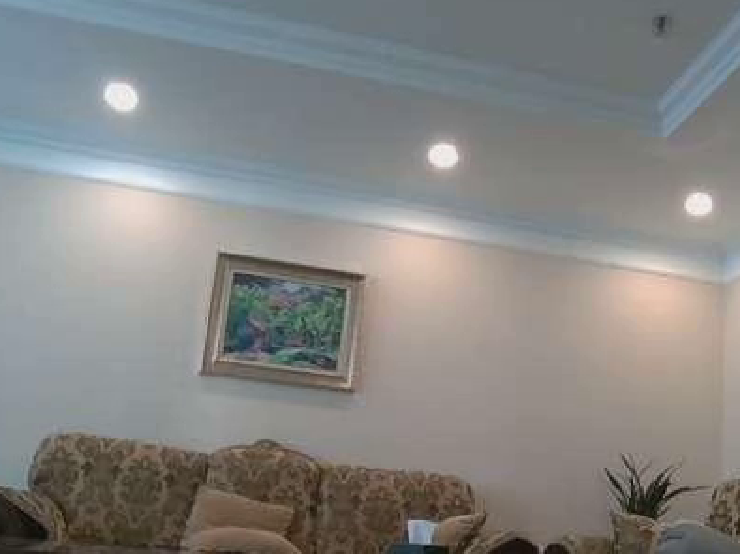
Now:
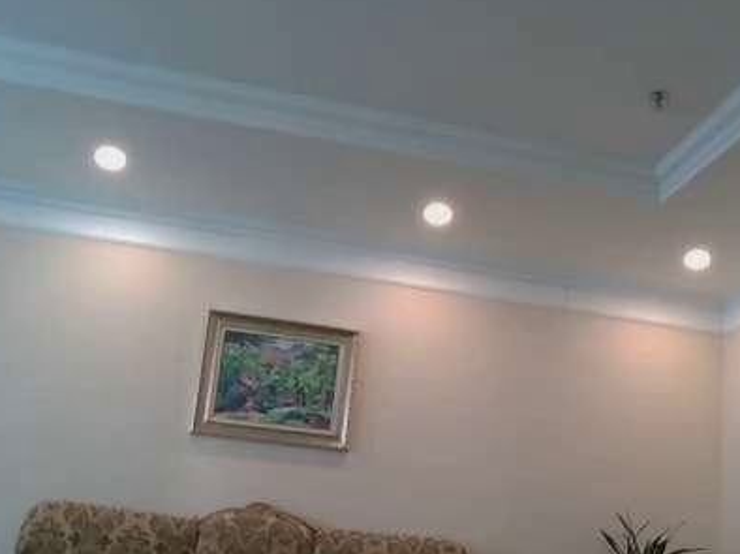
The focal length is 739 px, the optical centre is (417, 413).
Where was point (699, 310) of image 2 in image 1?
[701, 260]
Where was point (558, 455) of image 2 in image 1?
[562, 399]
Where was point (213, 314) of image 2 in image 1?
[221, 256]
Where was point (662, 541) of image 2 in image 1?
[663, 481]
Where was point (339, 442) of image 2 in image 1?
[345, 382]
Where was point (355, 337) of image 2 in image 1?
[362, 281]
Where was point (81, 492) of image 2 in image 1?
[92, 428]
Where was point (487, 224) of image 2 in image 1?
[491, 166]
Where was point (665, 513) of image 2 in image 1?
[667, 453]
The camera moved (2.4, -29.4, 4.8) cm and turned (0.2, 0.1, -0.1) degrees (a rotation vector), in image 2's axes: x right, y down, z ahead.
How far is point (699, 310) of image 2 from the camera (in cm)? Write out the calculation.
Same point in image 1: (701, 260)
Lens distortion: small
With the camera's turn undone = (701, 260) rotated by (-0.2, -0.1, 0.1) degrees = (700, 263)
Shift in y = 263 − 310 = -47 px
Pixels from centre = 263 − 413 = -150 px
Depth = (focal length × move down − pixels from centre × move ahead) / shift = (739 × (-29.4) − (-150) × 4.8) / (-47) = (-21726.6 − (-720)) / (-47) = -21006.6 / (-47) = 446.9 cm
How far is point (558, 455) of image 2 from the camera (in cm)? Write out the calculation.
Same point in image 1: (562, 399)
Lens distortion: small
With the camera's turn undone = (562, 399) rotated by (-0.2, -0.1, 0.1) degrees = (561, 402)
Shift in y = 402 − 455 = -53 px
Pixels from centre = 402 − 413 = -11 px
Depth = (focal length × move down − pixels from centre × move ahead) / shift = (739 × (-29.4) − (-11) × 4.8) / (-53) = (-21726.6 − (-52.8)) / (-53) = -21673.8 / (-53) = 408.9 cm
